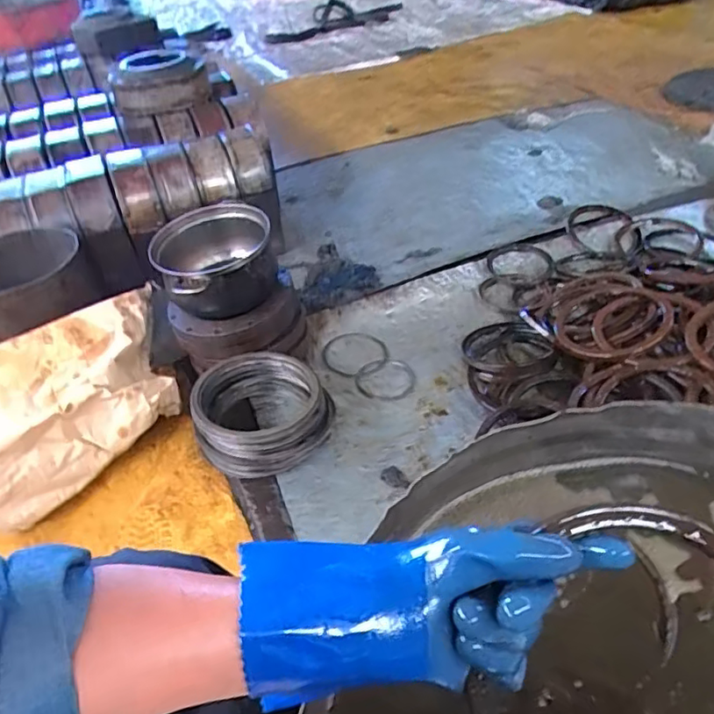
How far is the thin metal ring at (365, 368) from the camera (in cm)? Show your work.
Edges: (321, 356), (390, 356)
Physical size ≈ 13.8 cm
Size in the image = 390 - 321 = 69 px
Focal length ≈ 570 px
Depth = focal length · physical size / size in the image = 570 · 13.8 / 69 = 114.0 cm
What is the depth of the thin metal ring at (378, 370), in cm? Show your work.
Edges: (354, 380), (416, 380)
Physical size ≈ 12.0 cm
Size in the image = 416 - 354 = 62 px
Depth = focal length · physical size / size in the image = 570 · 12.0 / 62 = 110.3 cm
